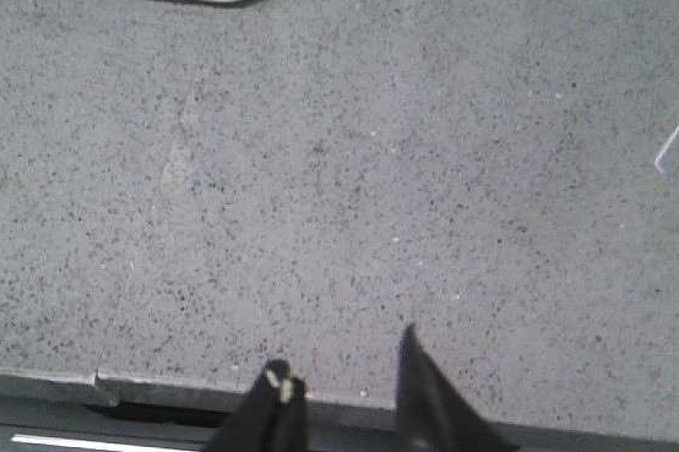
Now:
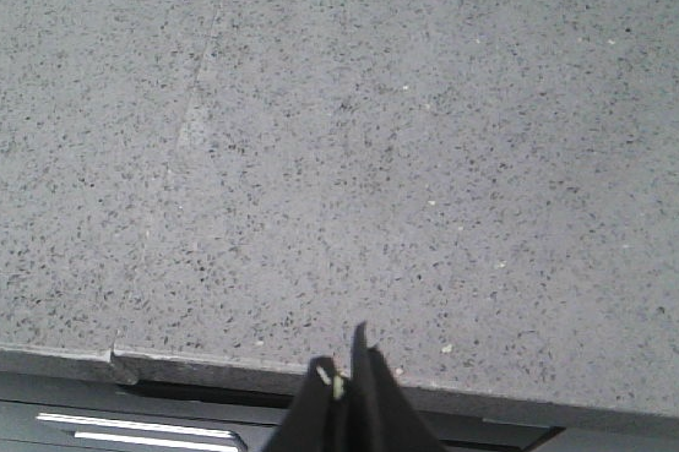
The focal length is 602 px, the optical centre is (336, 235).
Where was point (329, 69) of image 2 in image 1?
[303, 114]
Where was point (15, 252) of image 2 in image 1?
[5, 282]
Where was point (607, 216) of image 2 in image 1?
[551, 253]
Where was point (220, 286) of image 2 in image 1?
[198, 314]
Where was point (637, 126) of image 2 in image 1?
[580, 173]
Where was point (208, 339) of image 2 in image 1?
[187, 364]
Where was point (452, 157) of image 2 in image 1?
[415, 198]
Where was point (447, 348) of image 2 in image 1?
hidden
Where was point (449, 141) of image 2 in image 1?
[411, 183]
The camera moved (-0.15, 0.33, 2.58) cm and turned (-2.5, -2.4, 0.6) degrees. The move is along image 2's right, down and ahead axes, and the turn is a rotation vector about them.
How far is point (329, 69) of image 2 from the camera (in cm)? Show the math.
In image 1: (303, 114)
Lens distortion: small
Corrected for the turn = (303, 114) rotated by (2.5, 2.4, -0.6) degrees = (327, 87)
Disparity in y = 87 - 69 = 18 px
Pixels from centre = 87 - 235 = -148 px
Depth = (focal length · move down - pixels from centre · move ahead) / disparity = (602 · 0.33 - (-148) · 2.58) / 18 = (198.66 - (-381.84)) / 18 = 580.5 / 18 = 32.2 cm
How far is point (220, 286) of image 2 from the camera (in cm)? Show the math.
In image 1: (198, 314)
Lens distortion: small
Corrected for the turn = (198, 314) rotated by (2.5, 2.4, -0.6) degrees = (226, 288)
Disparity in x = 226 - 220 = 6 px, too small to triangulate
Depth ≈ 26.7 cm
